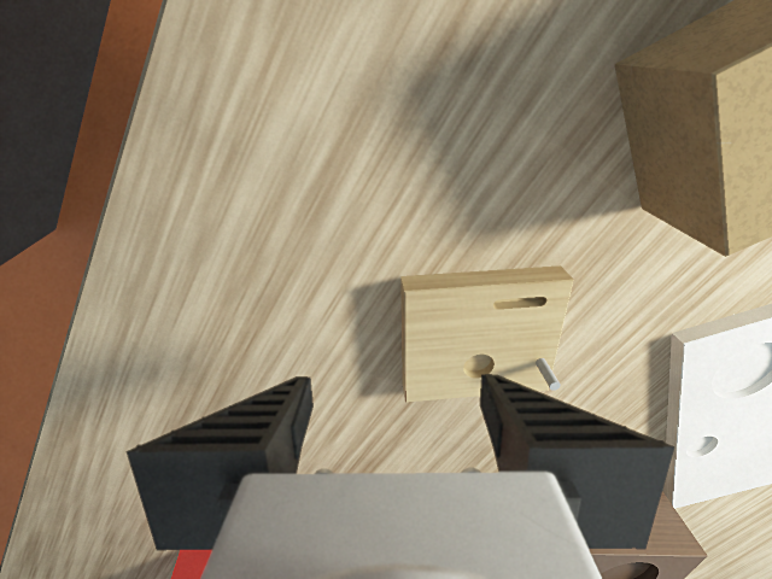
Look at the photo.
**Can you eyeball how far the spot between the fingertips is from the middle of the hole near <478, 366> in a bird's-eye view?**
58 mm.

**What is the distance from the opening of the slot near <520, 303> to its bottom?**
6 mm.

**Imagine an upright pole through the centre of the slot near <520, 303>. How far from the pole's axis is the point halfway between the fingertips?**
63 mm.

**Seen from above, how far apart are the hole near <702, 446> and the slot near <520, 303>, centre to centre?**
187 mm.

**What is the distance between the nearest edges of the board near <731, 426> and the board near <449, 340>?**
72 mm.

